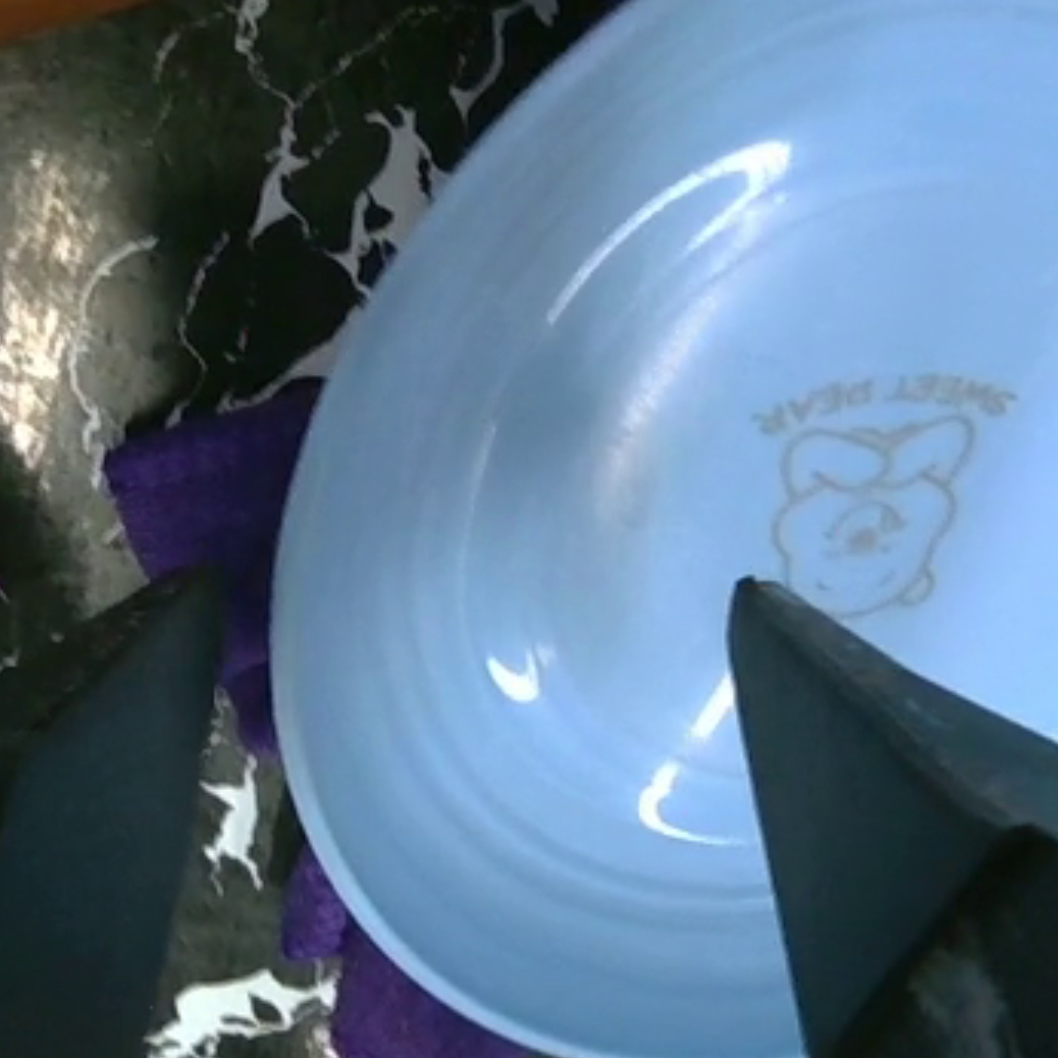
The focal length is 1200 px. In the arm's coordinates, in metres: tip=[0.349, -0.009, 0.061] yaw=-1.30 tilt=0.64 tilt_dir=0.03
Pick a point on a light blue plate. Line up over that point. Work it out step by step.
Light blue plate: pixel (970, 267)
Where the gripper would land: (462, 565)
Error right in the image ≈ 0.078 m
Error up in the image ≈ 0.039 m
Image right, in the arm's axes = (cos(yaw), sin(yaw)) = (cos(-1.30), sin(-1.30)) = (0.267, -0.964)
Image up, in the arm's axes = (-sin(yaw), cos(yaw)) = (0.964, 0.267)
Move = error right × image right + error up × image up = 0.078 × (0.267, -0.964) + 0.039 × (0.964, 0.267) = (0.058, -0.065) m
Goal = tip + move = (0.349, -0.009) + (0.058, -0.065) = (0.407, -0.074) m
Distance to move = √(0.058² + (-0.065)²) = 0.087 m
Lined up before the move (within 0.02 m)? 0.087 ≥ 0.02, so no
